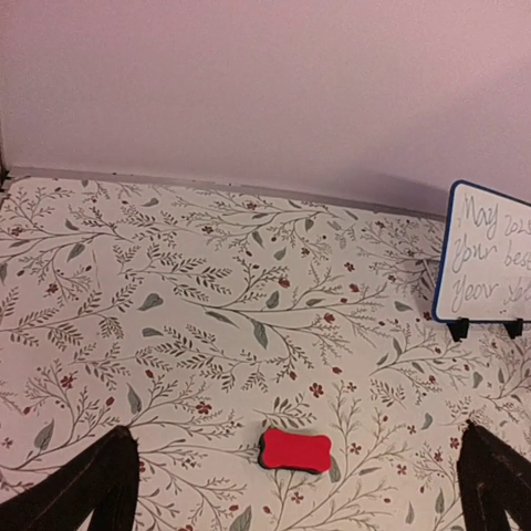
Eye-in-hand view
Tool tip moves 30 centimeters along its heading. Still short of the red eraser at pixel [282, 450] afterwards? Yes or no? No.
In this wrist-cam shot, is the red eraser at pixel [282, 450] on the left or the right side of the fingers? Left.
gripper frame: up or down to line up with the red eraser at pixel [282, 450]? Down.
